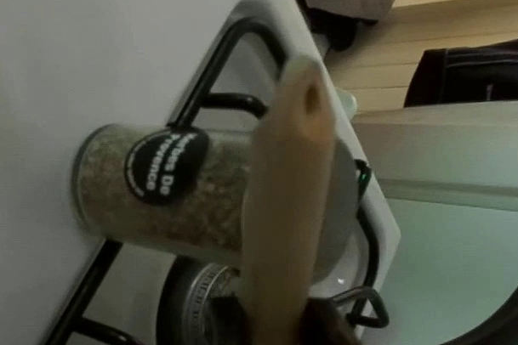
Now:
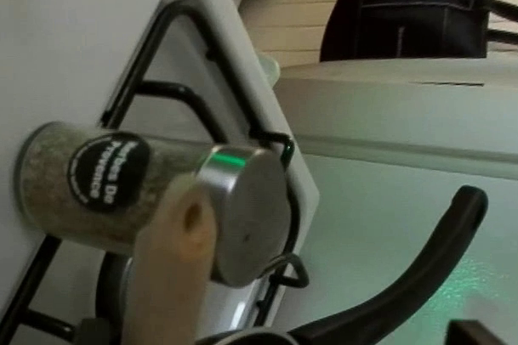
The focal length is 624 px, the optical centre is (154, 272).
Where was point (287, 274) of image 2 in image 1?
[366, 313]
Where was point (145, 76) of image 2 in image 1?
[211, 89]
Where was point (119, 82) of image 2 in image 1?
[185, 94]
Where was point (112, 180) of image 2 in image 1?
[169, 170]
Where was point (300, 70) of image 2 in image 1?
[380, 117]
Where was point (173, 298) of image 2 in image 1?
moved
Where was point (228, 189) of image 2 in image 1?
hidden
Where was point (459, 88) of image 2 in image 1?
out of view
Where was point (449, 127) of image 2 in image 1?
out of view
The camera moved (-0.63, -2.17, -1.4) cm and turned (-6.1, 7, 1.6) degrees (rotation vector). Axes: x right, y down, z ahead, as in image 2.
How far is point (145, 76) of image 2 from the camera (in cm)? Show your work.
In image 1: (211, 89)
Lens distortion: small
Without the rotation = (211, 89) rotated by (6.1, -7, -1.6) degrees = (129, 14)
Shift in y = 14 - 76 = -62 px
Pixels from centre = 14 - 272 = -258 px
Depth = (focal length × move down - pixels from centre × move ahead) / shift = (624 × (-2.17) - (-258) × (-1.4)) / (-62) = (-1354.08 - 361.2) / (-62) = -1715.28 / (-62) = 27.7 cm
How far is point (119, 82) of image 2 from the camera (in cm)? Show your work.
In image 1: (185, 94)
Lens distortion: small
Without the rotation = (185, 94) rotated by (6.1, -7, -1.6) degrees = (102, 19)
Shift in y = 19 - 82 = -63 px
Pixels from centre = 19 - 272 = -253 px
Depth = (focal length × move down - pixels from centre × move ahead) / shift = (624 × (-2.17) - (-253) × (-1.4)) / (-63) = (-1354.08 - 354.2) / (-63) = -1708.28 / (-63) = 27.1 cm
